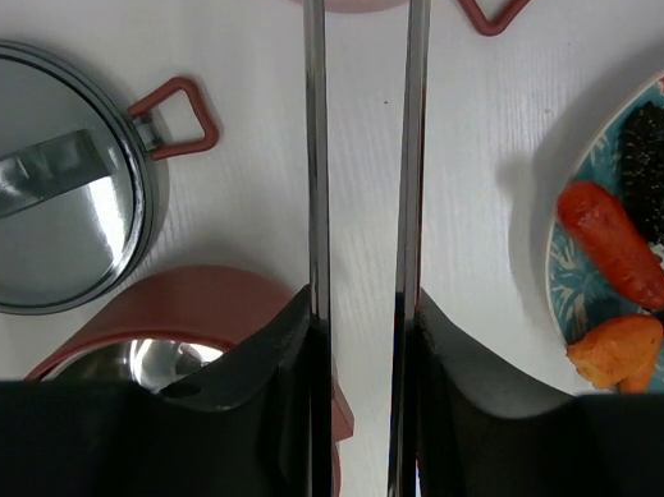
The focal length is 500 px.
[request] Does the lid at (47, 215) lie closer than 30cm to the tips of the claw?
[A] Yes
[B] No
[reply] [A]
[request] distance gripper fingertips→the food at (592, 217)?
[A] 13.3cm
[B] 3.3cm
[C] 8.4cm
[D] 5.3cm
[reply] [A]
